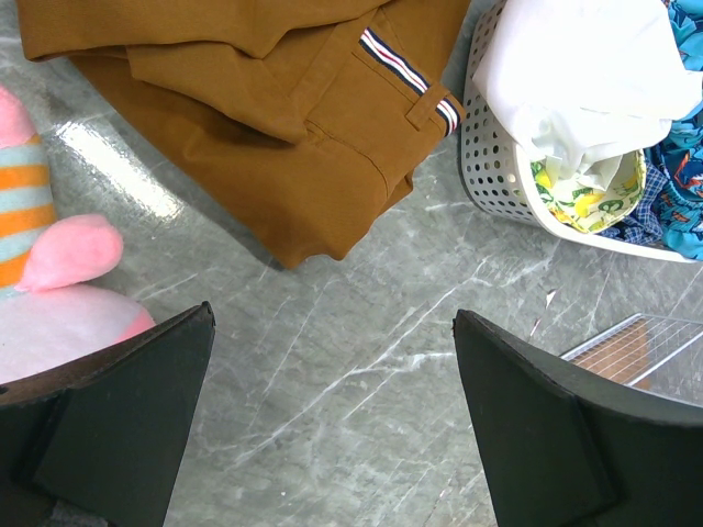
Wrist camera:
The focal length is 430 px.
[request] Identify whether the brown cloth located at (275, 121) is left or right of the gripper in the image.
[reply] Left.
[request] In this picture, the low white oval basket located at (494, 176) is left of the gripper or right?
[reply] Right.
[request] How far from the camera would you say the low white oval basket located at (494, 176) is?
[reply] 337 mm.
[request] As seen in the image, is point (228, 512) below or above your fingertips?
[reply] Below.
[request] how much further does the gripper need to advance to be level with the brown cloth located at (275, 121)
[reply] 105 mm.
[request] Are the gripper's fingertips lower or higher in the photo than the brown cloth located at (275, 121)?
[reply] Lower.
